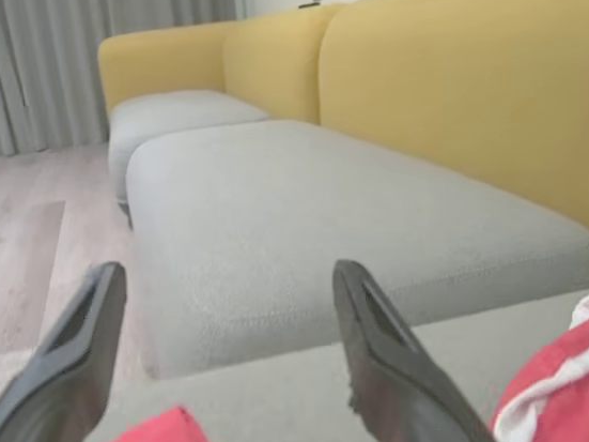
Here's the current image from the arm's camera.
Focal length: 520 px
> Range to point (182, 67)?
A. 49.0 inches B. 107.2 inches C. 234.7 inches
B
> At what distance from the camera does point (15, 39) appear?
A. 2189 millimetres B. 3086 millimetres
B
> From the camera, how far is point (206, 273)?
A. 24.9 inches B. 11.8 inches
A
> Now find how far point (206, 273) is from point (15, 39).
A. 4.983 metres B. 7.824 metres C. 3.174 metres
C
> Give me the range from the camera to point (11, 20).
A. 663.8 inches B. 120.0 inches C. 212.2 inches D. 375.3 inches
B
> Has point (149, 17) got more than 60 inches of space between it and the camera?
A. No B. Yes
B
